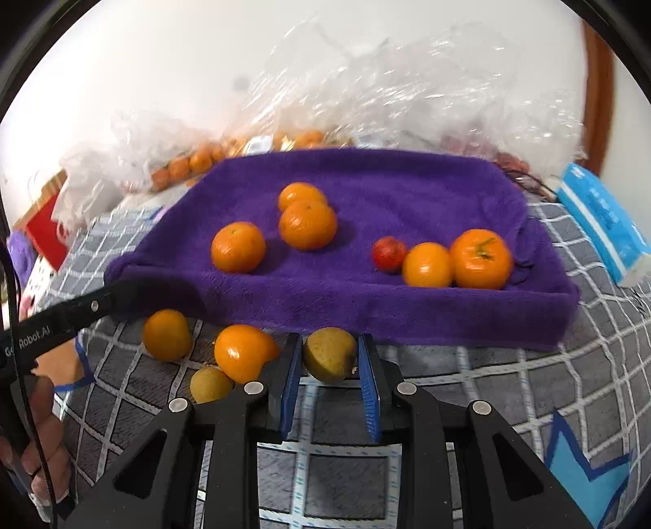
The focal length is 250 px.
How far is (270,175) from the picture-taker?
273mm

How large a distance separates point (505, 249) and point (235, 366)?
0.549 feet

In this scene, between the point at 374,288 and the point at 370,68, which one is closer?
the point at 374,288

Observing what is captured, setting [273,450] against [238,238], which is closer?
[273,450]

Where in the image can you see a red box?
(43, 232)

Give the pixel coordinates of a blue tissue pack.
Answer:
(598, 220)

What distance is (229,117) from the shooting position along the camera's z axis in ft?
1.228

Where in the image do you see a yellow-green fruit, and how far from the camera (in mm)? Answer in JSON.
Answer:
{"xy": [330, 362], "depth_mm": 104}

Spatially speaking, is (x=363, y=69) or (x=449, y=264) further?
(x=363, y=69)

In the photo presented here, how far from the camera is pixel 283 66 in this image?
258 millimetres

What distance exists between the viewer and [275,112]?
30.8cm

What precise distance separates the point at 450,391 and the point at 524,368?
54 mm

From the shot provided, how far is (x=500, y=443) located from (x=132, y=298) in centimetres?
20.4

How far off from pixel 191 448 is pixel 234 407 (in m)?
0.020

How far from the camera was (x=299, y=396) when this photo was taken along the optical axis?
119 mm

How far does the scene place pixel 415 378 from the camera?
121mm

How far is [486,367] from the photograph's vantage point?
0.116 metres

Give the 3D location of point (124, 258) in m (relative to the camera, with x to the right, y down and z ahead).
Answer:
(-0.161, -0.015, 0.148)

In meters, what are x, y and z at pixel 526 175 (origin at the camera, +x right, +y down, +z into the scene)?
(0.268, -0.138, 0.244)

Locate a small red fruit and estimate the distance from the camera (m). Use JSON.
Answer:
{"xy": [389, 253], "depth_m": 0.157}

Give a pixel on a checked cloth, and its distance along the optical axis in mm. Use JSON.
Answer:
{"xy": [509, 387], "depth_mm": 105}

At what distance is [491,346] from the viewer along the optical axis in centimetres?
12.2

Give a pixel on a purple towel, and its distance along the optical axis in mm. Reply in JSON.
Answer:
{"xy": [366, 195], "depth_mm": 239}
